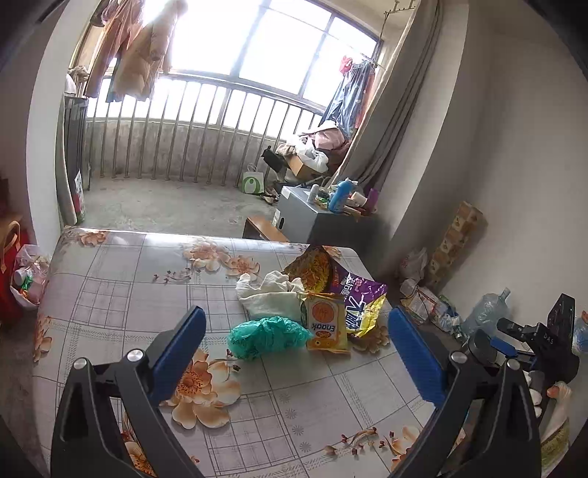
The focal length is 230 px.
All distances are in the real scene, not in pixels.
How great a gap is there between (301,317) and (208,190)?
1.954m

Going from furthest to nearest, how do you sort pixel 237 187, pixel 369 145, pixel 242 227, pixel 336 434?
1. pixel 237 187
2. pixel 242 227
3. pixel 369 145
4. pixel 336 434

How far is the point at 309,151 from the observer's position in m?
1.546

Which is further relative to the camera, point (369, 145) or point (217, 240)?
point (369, 145)

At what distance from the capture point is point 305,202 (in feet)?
3.847

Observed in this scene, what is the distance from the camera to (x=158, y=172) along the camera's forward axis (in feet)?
6.054

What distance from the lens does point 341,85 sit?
183.0 cm

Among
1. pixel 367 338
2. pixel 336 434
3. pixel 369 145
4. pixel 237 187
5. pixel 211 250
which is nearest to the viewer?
pixel 336 434

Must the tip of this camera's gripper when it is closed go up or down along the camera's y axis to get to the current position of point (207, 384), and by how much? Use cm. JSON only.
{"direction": "down", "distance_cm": 13.3}

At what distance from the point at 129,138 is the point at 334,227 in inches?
78.28

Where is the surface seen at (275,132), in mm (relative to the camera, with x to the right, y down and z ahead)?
(-186, -1178, 2095)

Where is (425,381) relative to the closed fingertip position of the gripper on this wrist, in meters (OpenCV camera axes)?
(0.051, 0.017, -0.065)

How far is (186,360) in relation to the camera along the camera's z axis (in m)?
0.080

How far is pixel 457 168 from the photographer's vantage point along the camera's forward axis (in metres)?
1.300

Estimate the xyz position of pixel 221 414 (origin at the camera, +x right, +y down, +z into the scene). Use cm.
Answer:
(-8.3, 19.2, 19.9)

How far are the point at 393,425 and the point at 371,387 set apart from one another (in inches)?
2.99

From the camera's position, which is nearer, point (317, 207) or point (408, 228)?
point (317, 207)

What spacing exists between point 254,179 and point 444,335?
215.2 cm

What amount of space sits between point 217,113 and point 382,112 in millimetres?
1456

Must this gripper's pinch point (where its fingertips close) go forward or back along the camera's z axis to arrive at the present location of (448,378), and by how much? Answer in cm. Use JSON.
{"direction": "back", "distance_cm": 7.4}

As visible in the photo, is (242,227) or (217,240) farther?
(242,227)

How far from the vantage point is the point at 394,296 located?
1415mm

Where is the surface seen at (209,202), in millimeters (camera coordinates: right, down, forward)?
(-702, -376, 1769)

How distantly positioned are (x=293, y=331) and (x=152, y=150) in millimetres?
2201

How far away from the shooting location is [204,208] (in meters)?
1.666

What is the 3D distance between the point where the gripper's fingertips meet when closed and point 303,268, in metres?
0.349

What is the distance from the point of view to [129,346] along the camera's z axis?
22.0 centimetres
